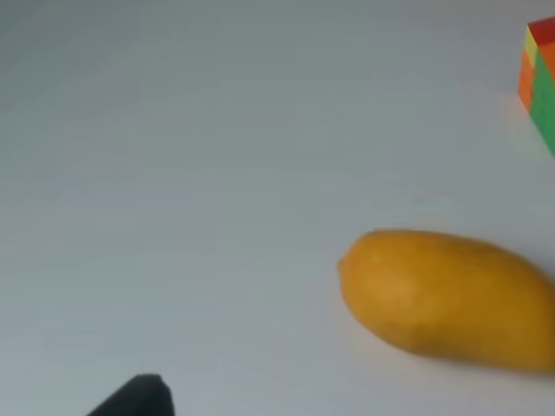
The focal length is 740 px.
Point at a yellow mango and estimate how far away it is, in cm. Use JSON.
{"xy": [439, 295], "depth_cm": 33.8}
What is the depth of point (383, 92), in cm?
47.1
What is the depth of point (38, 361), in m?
0.387
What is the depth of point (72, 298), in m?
0.406
